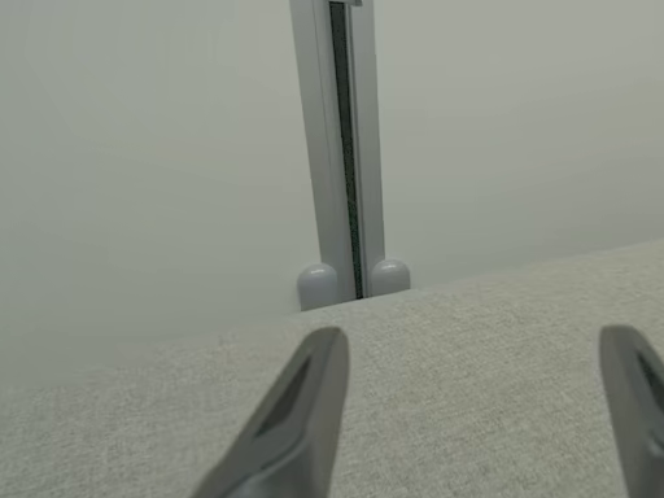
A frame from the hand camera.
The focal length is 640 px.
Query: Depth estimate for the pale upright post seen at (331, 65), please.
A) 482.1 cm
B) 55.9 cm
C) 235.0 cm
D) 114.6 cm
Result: B
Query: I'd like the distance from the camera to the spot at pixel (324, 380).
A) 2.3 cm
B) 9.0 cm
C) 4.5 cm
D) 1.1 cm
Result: B
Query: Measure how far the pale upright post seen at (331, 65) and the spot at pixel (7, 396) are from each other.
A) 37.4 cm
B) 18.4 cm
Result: A
